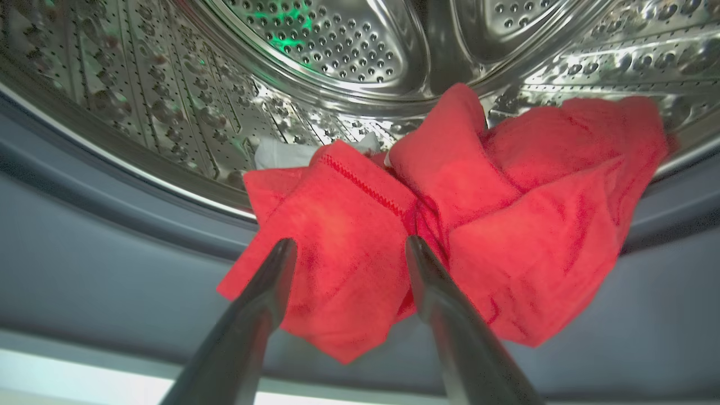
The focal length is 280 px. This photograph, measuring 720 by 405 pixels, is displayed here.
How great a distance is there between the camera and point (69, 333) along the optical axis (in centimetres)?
10.3

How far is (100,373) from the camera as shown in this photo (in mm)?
105

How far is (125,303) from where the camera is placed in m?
0.120

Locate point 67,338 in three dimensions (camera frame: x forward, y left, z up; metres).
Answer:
(0.102, 0.117, -0.058)

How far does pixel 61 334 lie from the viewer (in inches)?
3.98

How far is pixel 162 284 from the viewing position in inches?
5.34

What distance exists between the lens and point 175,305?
0.131 meters

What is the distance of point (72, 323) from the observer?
0.343 feet

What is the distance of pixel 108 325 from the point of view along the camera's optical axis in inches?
4.41

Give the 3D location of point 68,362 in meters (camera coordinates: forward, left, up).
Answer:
(0.100, 0.115, -0.067)

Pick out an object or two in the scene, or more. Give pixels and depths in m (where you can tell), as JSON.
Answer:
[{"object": "steel drum", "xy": [337, 51]}, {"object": "grey gasket", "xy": [113, 236], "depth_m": 0.134}]
